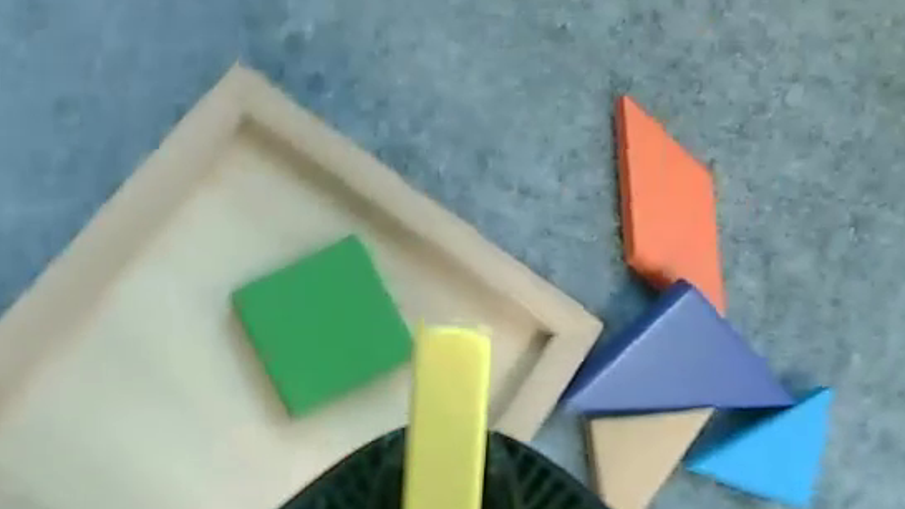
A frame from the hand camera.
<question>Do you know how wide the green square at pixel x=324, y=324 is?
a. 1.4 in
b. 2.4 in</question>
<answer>a</answer>
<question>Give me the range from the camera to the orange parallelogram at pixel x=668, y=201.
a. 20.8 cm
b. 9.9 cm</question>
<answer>a</answer>
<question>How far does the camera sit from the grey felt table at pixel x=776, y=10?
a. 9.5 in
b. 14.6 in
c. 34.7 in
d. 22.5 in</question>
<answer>a</answer>
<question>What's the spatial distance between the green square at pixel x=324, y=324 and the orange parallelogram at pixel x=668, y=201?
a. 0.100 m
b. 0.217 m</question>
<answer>a</answer>
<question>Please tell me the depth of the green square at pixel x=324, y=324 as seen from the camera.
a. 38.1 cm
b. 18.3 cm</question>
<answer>b</answer>
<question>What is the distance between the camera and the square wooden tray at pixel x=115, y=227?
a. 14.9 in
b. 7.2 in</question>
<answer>b</answer>
